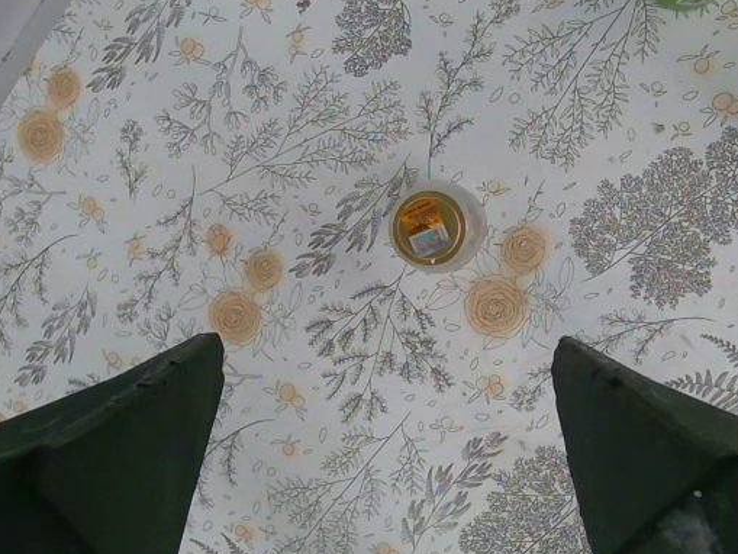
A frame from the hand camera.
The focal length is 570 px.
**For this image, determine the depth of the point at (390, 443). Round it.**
About 15 inches

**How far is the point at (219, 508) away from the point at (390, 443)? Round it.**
About 6 inches

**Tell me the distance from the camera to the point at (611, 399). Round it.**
About 4 inches

